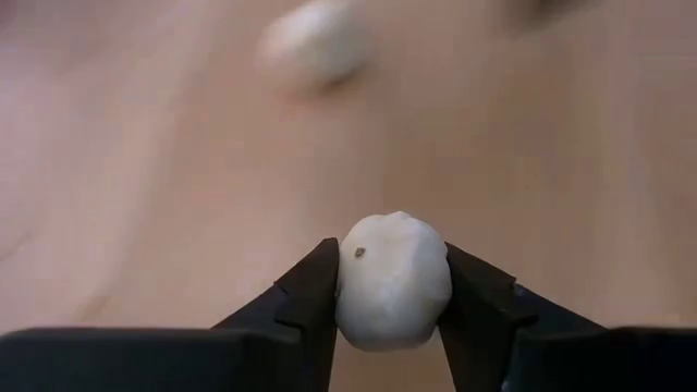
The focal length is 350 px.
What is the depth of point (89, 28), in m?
0.166
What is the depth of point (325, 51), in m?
0.173
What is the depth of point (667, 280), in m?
0.153
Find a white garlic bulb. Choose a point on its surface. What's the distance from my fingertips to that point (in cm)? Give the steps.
Where the fingertips would meet: at (383, 261), depth ≈ 11.0 cm
White garlic bulb: at (395, 286), depth ≈ 7.8 cm
Forward = object depth - fingertip depth = 7.8 - 11.0 = -3.2 cm
Right of the fingertips ≈ 0.0 cm
Down from the fingertips ≈ 0.0 cm
Straight-line distance = √(forward² + right² + down²) = √((-3.2)² + 0.0² + 0.0²) = 3.2 cm
